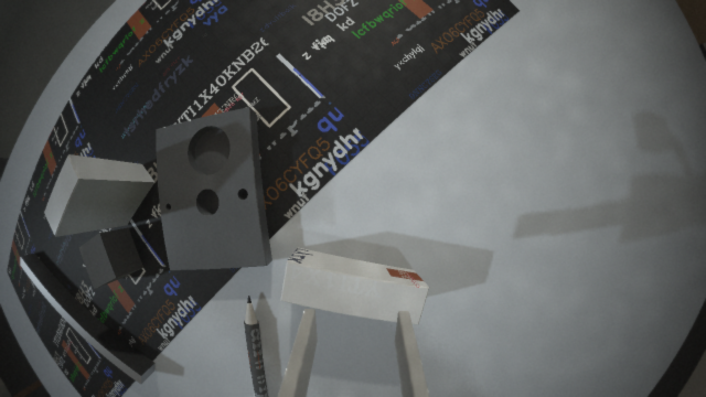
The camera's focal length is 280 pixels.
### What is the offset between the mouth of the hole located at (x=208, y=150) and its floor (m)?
0.010

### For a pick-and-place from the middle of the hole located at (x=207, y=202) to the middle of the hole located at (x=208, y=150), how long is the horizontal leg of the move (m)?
0.034

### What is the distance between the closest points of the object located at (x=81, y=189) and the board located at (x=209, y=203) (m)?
0.014

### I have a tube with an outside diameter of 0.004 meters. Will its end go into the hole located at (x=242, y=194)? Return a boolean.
true

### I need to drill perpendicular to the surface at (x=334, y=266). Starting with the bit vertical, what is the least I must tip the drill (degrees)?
89

